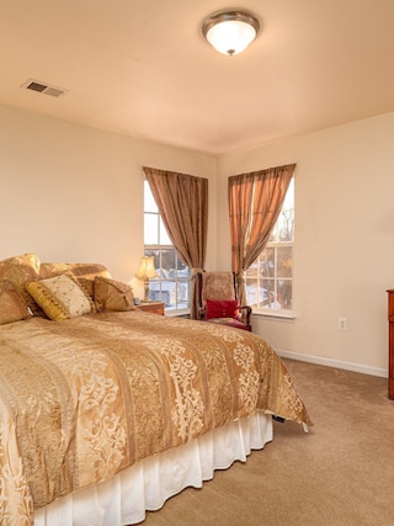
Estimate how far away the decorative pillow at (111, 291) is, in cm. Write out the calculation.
Opposite edges: (92, 293), (133, 293)
True size ≈ 33.7 cm
Size in the image = 133 − 92 = 41 px
Focal length ≈ 400 px
Distance from the camera = focal length × true size ÷ size in the image = 400 × 33.7 ÷ 41 = 328.8 cm
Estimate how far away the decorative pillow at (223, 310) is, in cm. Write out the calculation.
Opposite edges: (205, 308), (238, 310)
True size ≈ 39.1 cm
Size in the image = √((238 − 205)² + (310 − 308)²) = 33 px
Distance from the camera = focal length × true size ÷ size in the image = 400 × 39.1 ÷ 33 = 473.9 cm
